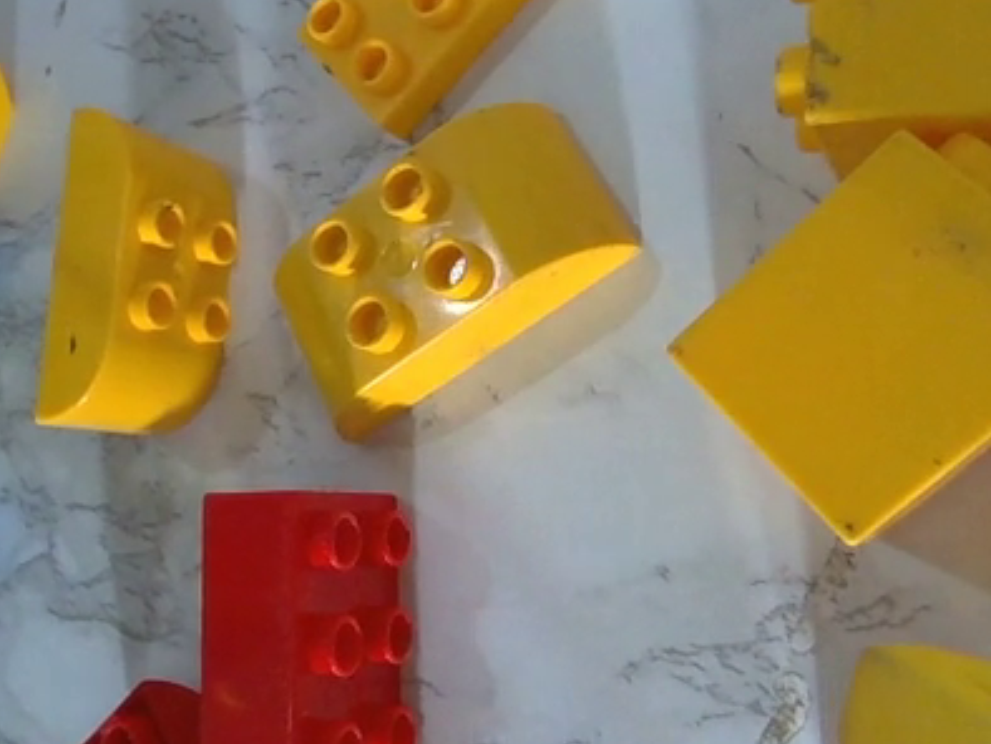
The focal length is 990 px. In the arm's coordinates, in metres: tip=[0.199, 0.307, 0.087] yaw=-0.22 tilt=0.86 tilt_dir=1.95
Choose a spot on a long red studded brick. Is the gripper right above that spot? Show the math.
Long red studded brick: pixel (303, 667)
Going straight down, the gripper lands at: (623, 642)
Offset right in the picture ≈ -0.039 m
Offset up in the picture ≈ -0.004 m
Picture right, in the arm's axes = (cos(yaw), sin(yaw)) = (cos(-0.22), sin(-0.22)) = (0.976, -0.218)
Picture up, in the arm's axes = (-sin(yaw), cos(yaw)) = (0.218, 0.976)
Move = offset right × picture right + offset up × picture up = -0.039 × (0.976, -0.218) + (-0.004) × (0.218, 0.976) = (-0.039, 0.005) m
New position = tip + move = (0.199, 0.307) + (-0.039, 0.005) = (0.160, 0.312) m
Length of the move = √((-0.039)² + 0.005²) = 0.039 m
Lined up (within 0.02 m)? 0.039 ≥ 0.02, so no
